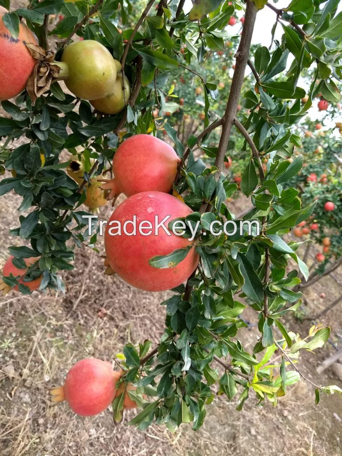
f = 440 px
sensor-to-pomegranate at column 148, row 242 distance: 40.3 cm
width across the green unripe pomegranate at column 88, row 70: 6.8 cm
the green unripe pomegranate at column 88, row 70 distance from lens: 46.6 cm
